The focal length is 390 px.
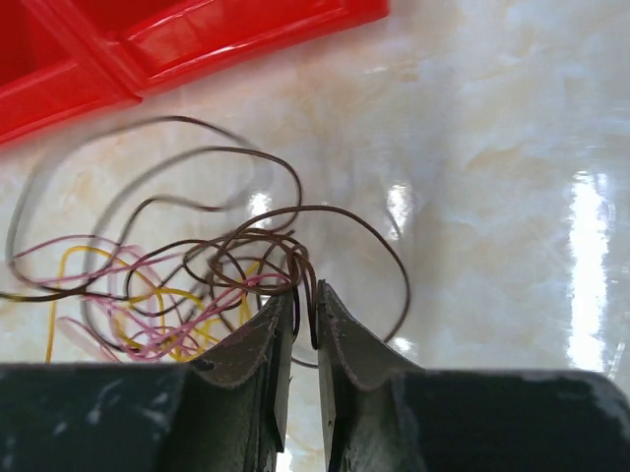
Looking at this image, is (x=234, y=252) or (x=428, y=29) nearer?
(x=428, y=29)

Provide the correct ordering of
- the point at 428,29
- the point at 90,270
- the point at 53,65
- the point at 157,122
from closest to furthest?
1. the point at 428,29
2. the point at 53,65
3. the point at 157,122
4. the point at 90,270

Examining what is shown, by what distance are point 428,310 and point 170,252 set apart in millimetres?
144

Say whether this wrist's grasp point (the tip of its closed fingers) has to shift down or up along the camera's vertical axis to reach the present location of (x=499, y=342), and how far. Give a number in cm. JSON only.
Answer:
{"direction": "down", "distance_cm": 2.2}

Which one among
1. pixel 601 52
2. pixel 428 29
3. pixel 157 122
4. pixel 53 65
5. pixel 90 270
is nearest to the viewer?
pixel 601 52

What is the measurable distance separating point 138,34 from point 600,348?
0.22 metres

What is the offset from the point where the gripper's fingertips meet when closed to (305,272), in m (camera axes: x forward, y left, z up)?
(0.037, 0.001, 0.004)

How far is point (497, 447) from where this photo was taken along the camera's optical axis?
1.18 inches

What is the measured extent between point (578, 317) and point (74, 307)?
0.941ft

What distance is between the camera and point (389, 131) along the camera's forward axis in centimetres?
16.5

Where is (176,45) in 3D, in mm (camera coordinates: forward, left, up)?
(156, 56, 79)

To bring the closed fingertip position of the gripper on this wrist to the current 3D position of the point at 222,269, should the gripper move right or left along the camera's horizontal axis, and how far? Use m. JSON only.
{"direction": "left", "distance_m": 0.045}

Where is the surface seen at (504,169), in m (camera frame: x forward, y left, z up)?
(0.150, -0.074, 0.027)

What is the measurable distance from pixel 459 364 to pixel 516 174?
82 mm

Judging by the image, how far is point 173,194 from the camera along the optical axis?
0.21 m

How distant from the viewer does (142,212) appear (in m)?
0.23

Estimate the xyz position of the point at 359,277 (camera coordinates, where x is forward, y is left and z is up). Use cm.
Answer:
(17.8, -2.1, -1.8)

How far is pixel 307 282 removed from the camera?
18.5 cm

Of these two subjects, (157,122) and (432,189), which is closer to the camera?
(432,189)

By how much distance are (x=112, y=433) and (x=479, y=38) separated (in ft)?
0.56

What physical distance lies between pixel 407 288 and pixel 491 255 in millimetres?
37

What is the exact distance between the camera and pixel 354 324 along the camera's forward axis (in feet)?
0.34

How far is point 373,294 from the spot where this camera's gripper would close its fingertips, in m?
0.04

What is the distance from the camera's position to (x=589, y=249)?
0.466ft

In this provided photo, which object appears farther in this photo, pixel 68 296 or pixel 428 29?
pixel 68 296

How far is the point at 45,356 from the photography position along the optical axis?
0.909ft

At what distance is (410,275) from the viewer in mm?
169
